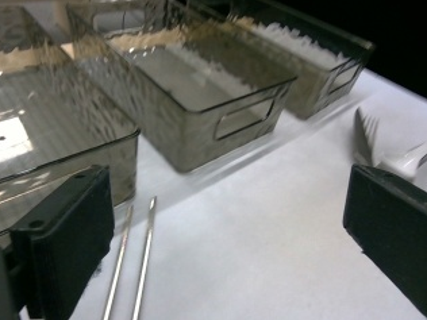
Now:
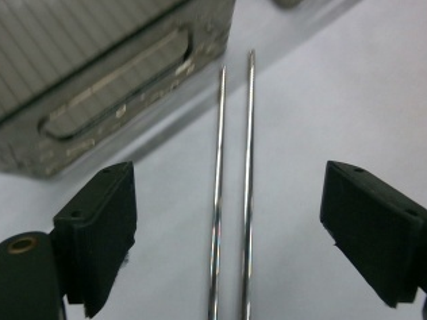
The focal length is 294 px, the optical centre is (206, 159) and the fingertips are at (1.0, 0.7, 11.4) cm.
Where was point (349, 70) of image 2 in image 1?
[226, 214]
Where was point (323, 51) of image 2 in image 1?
[208, 200]
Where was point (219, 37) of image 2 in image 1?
[127, 180]
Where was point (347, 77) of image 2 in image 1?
[225, 218]
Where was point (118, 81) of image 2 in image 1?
[35, 195]
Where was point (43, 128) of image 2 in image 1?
out of view
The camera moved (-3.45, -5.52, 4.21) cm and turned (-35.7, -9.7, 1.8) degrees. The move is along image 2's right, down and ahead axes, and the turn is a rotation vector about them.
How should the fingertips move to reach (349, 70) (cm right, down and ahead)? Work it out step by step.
In image 1: (226, 214)
Lens distortion: small
Corrected for the turn = (226, 214) rotated by (35.7, 9.7, -1.8) degrees = (282, 18)
Parallax in x = 282 − 349 = -67 px
Pixels from centre = 282 − 206 = 76 px
Depth = (focal length × move right − pixels from centre × move ahead) / parallax = (294 × (-3.45) − 76 × 4.21) / (-67) = (-1014.3 − 319.96) / (-67) = -1334.26 / (-67) = 19.9 cm
Right of the camera = (x − centre x) × depth / focal length = (349 − 206) × 19.9 / 294 = 9.7 cm
Down from the camera = (y − centre y) × depth / focal length = (70 − 159) × 19.9 / 294 = -6.0 cm
From the fingertips = (right, down, depth) − fingertips = (9.7, -6.0, 19.9) − (1.0, 0.7, 11.4) = (8.7, -6.7, 8.5) cm
If I closed now, would that point be between the fingertips? no
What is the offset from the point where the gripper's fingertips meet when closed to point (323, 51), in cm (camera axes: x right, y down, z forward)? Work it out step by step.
In image 1: (208, 200)
Lens distortion: small
Corrected for the turn = (208, 200) rotated by (35.7, 9.7, -1.8) degrees = (262, 2)
Parallax in x = 262 − 323 = -61 px
Pixels from centre = 262 − 206 = 56 px
Depth = (focal length × move right − pixels from centre × move ahead) / parallax = (294 × (-3.45) − 56 × 4.21) / (-61) = (-1014.3 − 235.76) / (-61) = -1250.06 / (-61) = 20.5 cm
Right of the camera = (x − centre x) × depth / focal length = (323 − 206) × 20.5 / 294 = 8.2 cm
Down from the camera = (y − centre y) × depth / focal length = (51 − 159) × 20.5 / 294 = -7.5 cm
From the fingertips = (right, down, depth) − fingertips = (8.2, -7.5, 20.5) − (1.0, 0.7, 11.4) = (7.2, -8.2, 9.1) cm
If I closed now, would that point be between the fingertips? no
